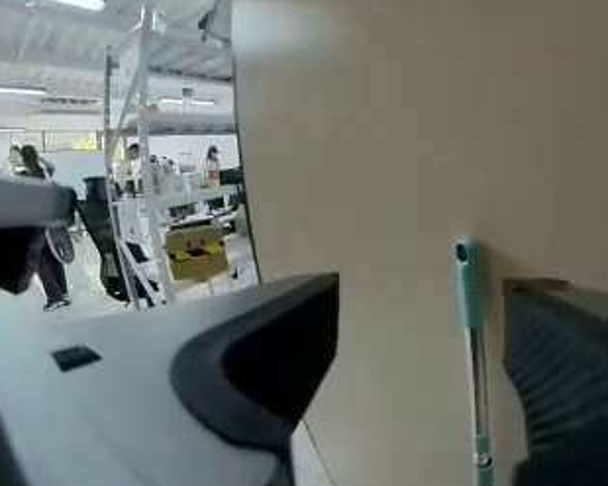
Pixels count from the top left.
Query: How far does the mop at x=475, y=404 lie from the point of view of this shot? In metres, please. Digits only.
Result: 0.350
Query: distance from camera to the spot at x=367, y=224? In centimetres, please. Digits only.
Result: 39.7
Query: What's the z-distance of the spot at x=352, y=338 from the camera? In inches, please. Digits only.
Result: 19.4
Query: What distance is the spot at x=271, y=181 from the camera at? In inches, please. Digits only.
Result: 20.6
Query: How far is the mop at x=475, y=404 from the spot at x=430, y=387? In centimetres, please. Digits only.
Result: 7.5
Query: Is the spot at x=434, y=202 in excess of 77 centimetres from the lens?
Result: nope
